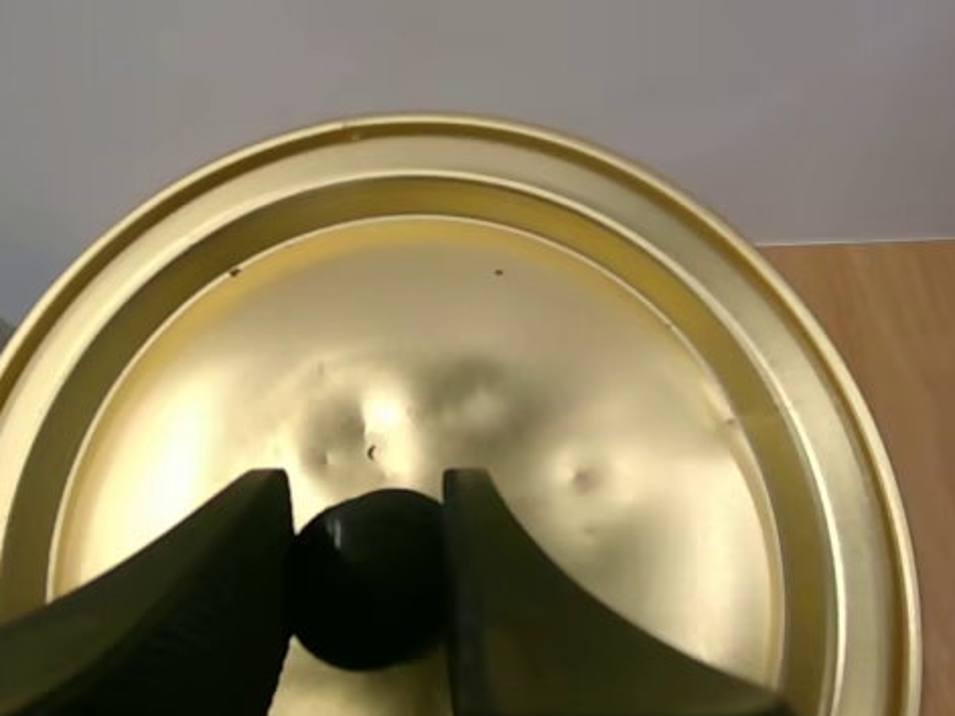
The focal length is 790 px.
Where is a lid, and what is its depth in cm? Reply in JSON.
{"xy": [359, 307], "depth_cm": 15.3}
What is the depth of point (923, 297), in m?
0.37
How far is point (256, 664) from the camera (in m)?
0.10
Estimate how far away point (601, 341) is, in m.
0.15
